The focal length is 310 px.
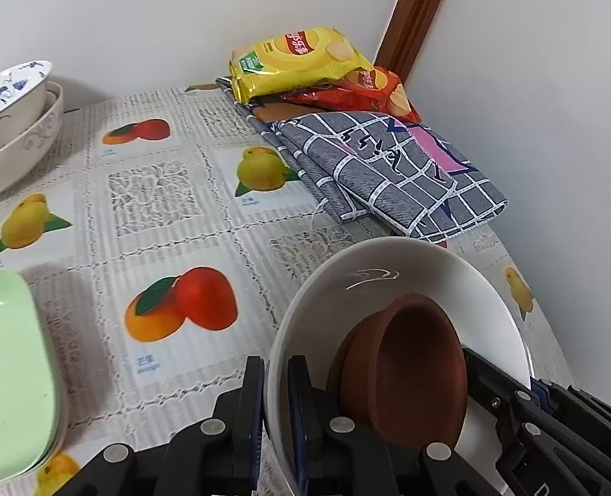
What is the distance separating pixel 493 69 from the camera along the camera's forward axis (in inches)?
16.09

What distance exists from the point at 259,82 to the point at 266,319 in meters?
0.295

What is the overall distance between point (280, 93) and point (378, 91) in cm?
13.9

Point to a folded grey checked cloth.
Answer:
[392, 171]

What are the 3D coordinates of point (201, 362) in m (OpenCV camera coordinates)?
(-0.069, 0.076, 0.191)

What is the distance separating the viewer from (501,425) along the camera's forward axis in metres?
0.096

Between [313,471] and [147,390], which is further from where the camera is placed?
[147,390]

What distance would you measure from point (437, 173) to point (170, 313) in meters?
0.340

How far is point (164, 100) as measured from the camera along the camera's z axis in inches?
14.71

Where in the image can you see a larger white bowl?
[4, 166]

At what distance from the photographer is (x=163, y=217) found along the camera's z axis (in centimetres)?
25.3

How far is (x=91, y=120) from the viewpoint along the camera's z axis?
317 millimetres

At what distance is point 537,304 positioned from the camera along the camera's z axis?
335mm

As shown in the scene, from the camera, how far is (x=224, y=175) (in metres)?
0.303

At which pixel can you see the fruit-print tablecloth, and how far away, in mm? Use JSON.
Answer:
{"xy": [157, 197], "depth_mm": 265}

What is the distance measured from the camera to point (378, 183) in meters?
0.267

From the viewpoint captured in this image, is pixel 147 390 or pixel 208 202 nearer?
pixel 147 390

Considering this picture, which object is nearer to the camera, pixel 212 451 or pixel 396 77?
pixel 212 451

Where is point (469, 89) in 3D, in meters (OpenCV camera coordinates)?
(0.304, -0.298, 0.467)

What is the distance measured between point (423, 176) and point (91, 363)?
38.1 centimetres
